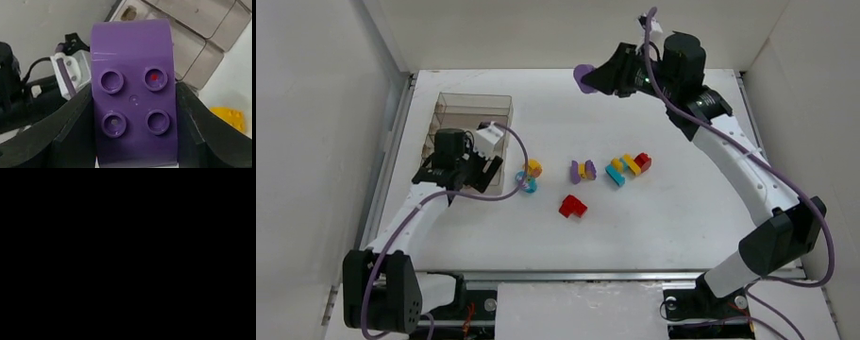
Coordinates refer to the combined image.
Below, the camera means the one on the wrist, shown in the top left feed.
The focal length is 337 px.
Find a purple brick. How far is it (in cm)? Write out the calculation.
Location: (132, 86)
Edge pixels: (93, 98), (175, 92)
Size in pixels = √((175 - 93)² + (98 - 92)²) = 82 px
Real size ≈ 3.1 cm
Depth = focal length · real size / size in pixels = 337 · 3.1 / 82 = 12.7 cm
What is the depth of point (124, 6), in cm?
68.5
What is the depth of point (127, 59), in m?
0.13
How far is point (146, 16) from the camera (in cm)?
71.7
